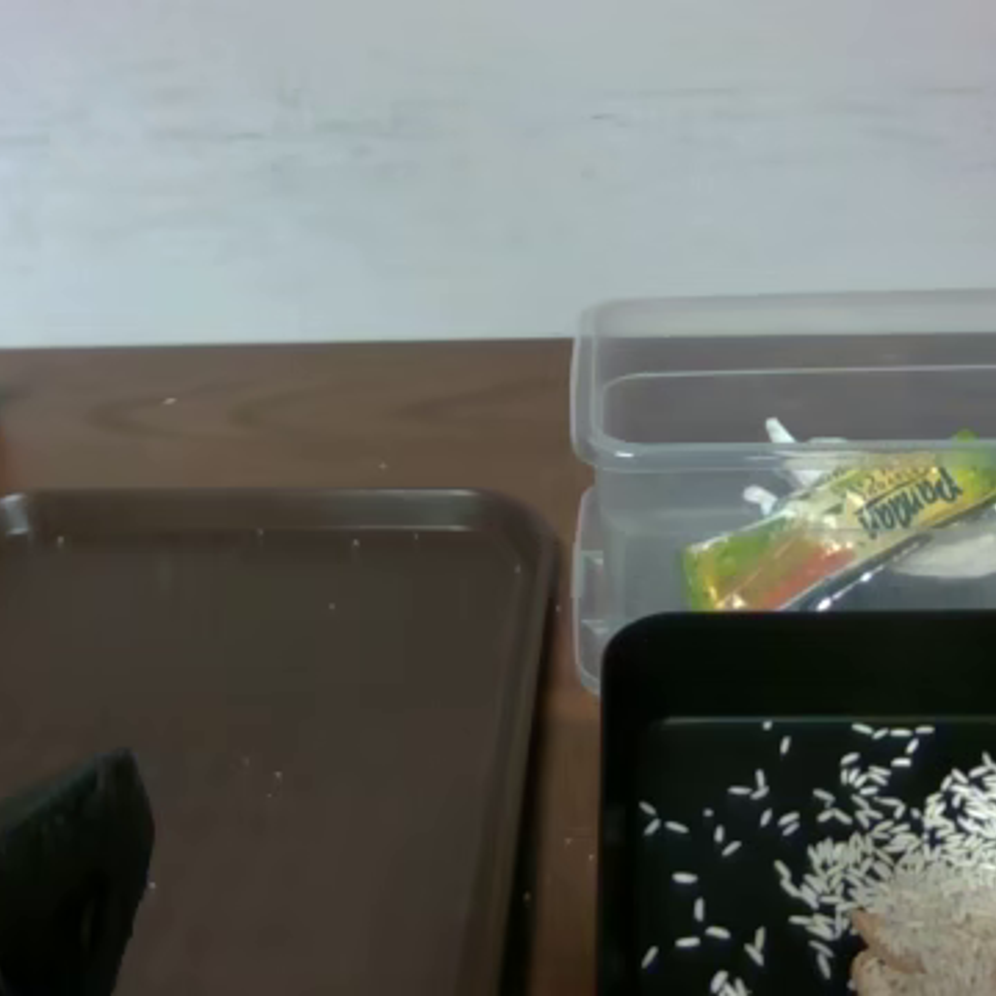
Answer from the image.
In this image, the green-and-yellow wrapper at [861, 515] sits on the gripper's right.
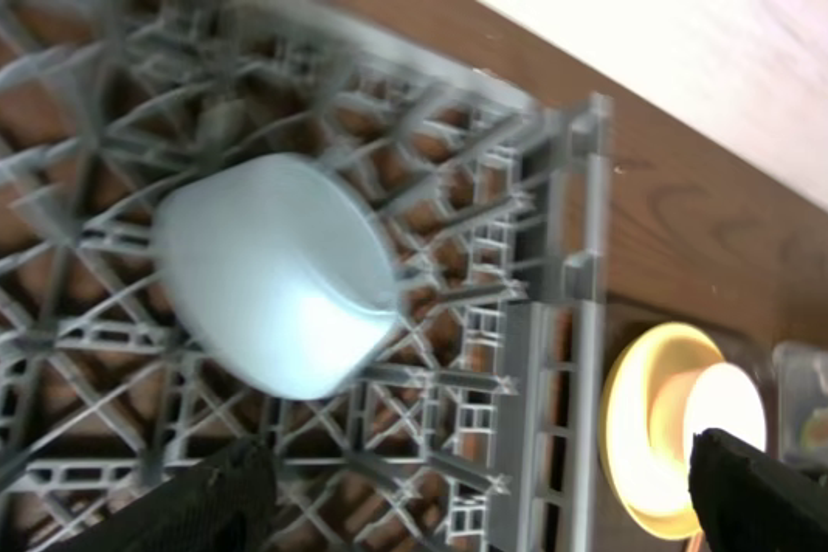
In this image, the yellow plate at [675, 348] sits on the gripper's right.
